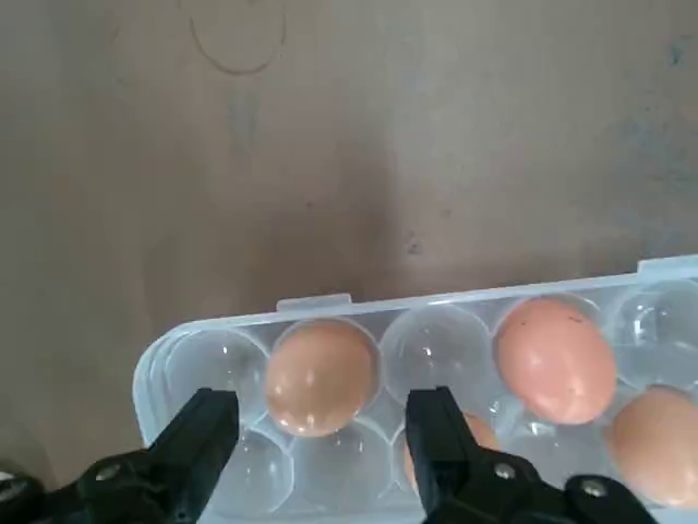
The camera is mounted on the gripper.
Prompt: Say whether the spot at pixel (x=275, y=21) is located less than 30 centimeters from the camera that shot this.
Response: yes

Prompt: Estimate the camera's range to the spot at pixel (x=371, y=87).
Response: 18.5 centimeters, roughly.

Prompt: How far is the spot at pixel (x=44, y=110) from where the picture was taken?
Response: The depth is 19.2 centimeters.

Prompt: Please estimate how far the spot at pixel (x=44, y=110) lies from the spot at pixel (x=532, y=156).
Response: approx 22.3 centimeters

Prompt: Next, the distance between the spot at pixel (x=371, y=87) and the spot at pixel (x=275, y=21).
Response: Straight line: 5.0 centimeters.

Prompt: Estimate, in the real 3D scene, the distance from the spot at pixel (x=154, y=34) to the spot at pixel (x=62, y=21).
Response: Around 4.0 centimeters.

Prompt: depth from camera for the spot at pixel (x=308, y=46)
Response: Its depth is about 18.2 centimeters.

Prompt: Could you estimate how far the spot at pixel (x=532, y=156) is from the camera?
Response: Depth: 18.8 centimeters.

